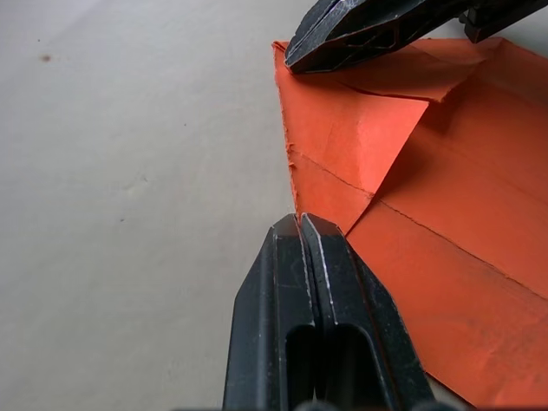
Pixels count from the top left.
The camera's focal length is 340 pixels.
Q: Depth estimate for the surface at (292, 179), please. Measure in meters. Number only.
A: 0.115
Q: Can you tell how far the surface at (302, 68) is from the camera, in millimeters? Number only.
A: 133
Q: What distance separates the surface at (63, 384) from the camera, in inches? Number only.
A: 3.2
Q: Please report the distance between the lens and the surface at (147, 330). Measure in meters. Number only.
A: 0.088
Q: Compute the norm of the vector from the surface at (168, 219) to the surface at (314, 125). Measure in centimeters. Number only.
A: 6.0
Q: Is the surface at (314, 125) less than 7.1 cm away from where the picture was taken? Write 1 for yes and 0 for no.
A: 0
